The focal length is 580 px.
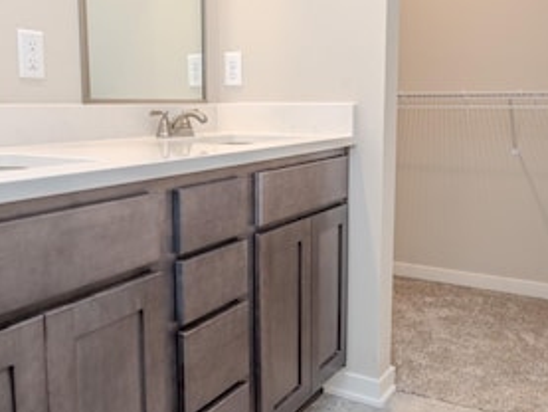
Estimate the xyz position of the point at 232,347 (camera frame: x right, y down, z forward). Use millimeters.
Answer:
(-100, 337, 1410)

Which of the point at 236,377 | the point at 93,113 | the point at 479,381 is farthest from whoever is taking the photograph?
the point at 479,381

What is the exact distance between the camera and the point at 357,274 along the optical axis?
1984mm

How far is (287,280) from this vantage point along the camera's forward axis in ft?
5.35

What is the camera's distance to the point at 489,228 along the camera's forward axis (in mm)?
3092

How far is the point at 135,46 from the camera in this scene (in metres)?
1.88

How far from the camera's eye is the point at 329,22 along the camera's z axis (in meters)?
1.88

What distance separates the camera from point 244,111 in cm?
208

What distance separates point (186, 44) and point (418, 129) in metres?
1.60

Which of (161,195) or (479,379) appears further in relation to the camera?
(479,379)

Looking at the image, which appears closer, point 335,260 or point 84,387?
point 84,387

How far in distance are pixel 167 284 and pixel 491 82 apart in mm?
2343

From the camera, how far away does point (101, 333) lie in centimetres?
104

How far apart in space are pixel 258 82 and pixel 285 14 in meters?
0.25

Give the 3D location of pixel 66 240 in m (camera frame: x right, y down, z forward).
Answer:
(-0.34, 0.05, 0.94)

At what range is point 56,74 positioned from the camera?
159 centimetres

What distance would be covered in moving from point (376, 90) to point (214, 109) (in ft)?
2.03

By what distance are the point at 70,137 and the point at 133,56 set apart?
40 centimetres

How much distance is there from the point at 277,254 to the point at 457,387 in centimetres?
97

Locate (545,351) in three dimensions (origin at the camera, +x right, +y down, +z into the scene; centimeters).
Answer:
(110, 58, 239)

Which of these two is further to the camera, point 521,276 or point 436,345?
point 521,276

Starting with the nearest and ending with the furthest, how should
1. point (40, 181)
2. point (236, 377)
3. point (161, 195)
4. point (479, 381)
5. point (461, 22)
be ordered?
point (40, 181)
point (161, 195)
point (236, 377)
point (479, 381)
point (461, 22)

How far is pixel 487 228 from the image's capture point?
122 inches
